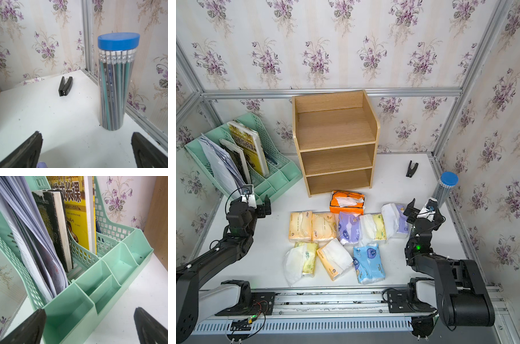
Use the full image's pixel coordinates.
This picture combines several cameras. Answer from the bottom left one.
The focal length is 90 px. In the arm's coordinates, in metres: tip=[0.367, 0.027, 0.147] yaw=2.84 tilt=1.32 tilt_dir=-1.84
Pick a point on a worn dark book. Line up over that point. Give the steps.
Worn dark book: at (50, 224)
Where the gripper would land: (100, 341)
Error right in the picture ≈ -0.107 m
Error up in the picture ≈ 0.217 m
Picture right, in the arm's axes = (cos(yaw), sin(yaw)) = (cos(2.84), sin(2.84)) = (-0.955, 0.297)
Picture up, in the arm's axes = (-sin(yaw), cos(yaw)) = (-0.297, -0.955)
Move = error right * picture right + error up * picture up = -0.107 * (-0.955, 0.297) + 0.217 * (-0.297, -0.955) = (0.038, -0.239) m
Goal = tip + move = (0.367, 0.027) + (0.038, -0.239) = (0.405, -0.212) m
Length of the move = sqrt(0.038^2 + (-0.239)^2) = 0.242 m
Lined up before moving (within 0.02 m)? 0.242 >= 0.02, so no
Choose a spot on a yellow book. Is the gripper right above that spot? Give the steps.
Yellow book: at (78, 224)
Where the gripper would land: (100, 341)
Error right in the picture ≈ -0.037 m
Error up in the picture ≈ 0.245 m
Picture right, in the arm's axes = (cos(yaw), sin(yaw)) = (cos(2.84), sin(2.84)) = (-0.955, 0.297)
Picture up, in the arm's axes = (-sin(yaw), cos(yaw)) = (-0.297, -0.955)
Move = error right * picture right + error up * picture up = -0.037 * (-0.955, 0.297) + 0.245 * (-0.297, -0.955) = (-0.037, -0.245) m
Goal = tip + move = (0.367, 0.027) + (-0.037, -0.245) = (0.330, -0.218) m
Length of the move = sqrt((-0.037)^2 + (-0.245)^2) = 0.248 m
Lined up (within 0.02 m)? 0.248 >= 0.02, so no
